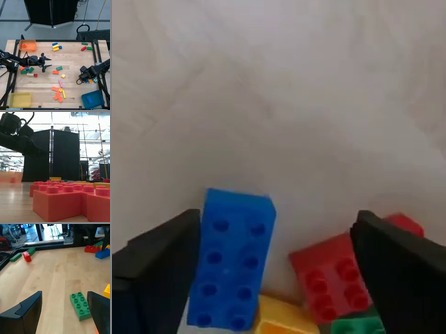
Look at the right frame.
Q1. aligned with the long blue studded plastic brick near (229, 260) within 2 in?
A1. Yes

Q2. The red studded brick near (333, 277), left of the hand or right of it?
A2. Right

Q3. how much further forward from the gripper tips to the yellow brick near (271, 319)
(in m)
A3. 0.015 m

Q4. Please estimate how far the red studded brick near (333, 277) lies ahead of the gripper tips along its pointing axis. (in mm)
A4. 21 mm

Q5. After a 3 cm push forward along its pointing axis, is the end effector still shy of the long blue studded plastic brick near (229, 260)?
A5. No

